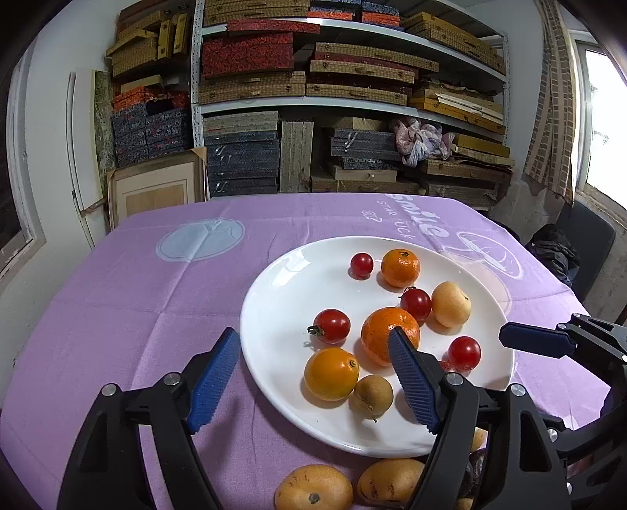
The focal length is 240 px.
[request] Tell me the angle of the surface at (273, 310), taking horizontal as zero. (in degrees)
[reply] 42
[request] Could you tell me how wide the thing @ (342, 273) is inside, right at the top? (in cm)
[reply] 24.9
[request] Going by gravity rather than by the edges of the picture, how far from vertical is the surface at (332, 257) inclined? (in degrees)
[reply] 46
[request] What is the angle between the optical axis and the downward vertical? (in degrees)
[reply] 58
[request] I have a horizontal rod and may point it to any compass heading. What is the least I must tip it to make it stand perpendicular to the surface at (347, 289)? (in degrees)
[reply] 87
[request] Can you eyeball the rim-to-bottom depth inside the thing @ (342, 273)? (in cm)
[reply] 3.2
